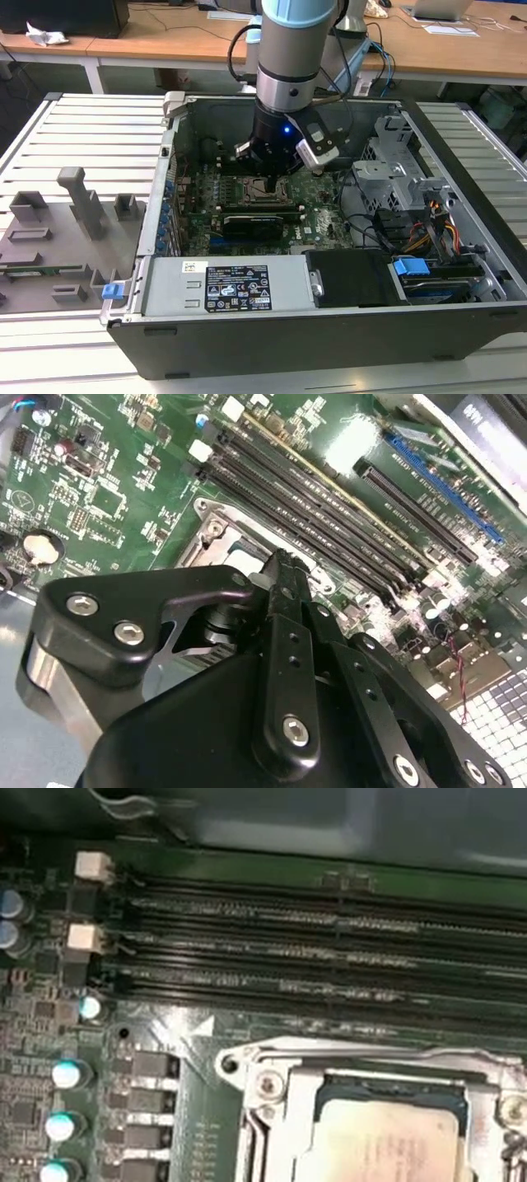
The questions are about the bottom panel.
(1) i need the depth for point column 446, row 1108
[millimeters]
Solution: ~193 millimeters
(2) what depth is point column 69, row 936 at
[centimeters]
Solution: ~22.0 centimeters
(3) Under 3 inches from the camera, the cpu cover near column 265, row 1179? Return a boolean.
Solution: False
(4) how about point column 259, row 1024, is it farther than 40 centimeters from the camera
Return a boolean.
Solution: False
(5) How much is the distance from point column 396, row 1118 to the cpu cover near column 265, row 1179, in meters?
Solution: ~0.040 meters
